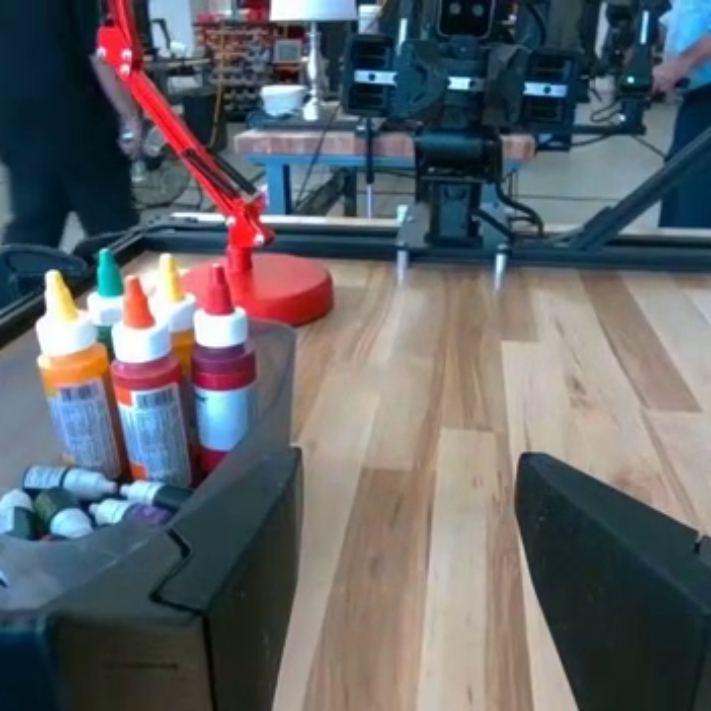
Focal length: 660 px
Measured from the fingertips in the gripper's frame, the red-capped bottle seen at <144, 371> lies 12.3 cm to the left, 6.0 cm down and 21.8 cm forward.
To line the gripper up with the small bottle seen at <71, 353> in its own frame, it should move 16.2 cm to the left and 5.2 cm down.
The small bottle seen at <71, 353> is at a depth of 34.0 cm.
